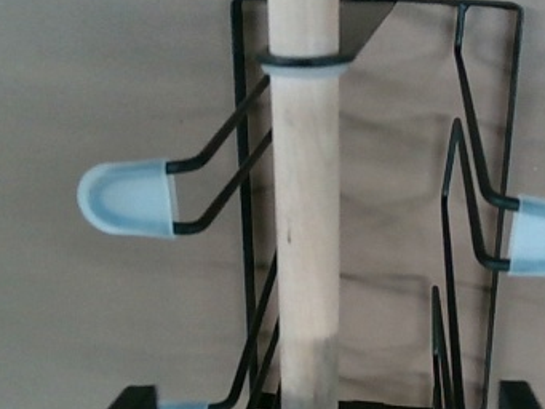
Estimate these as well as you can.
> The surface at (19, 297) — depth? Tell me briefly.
Roughly 386 mm from the viewpoint.
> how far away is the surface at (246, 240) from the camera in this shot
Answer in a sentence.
That's 334 mm.
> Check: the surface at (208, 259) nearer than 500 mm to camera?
yes
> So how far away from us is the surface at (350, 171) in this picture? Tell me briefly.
307 mm or so.
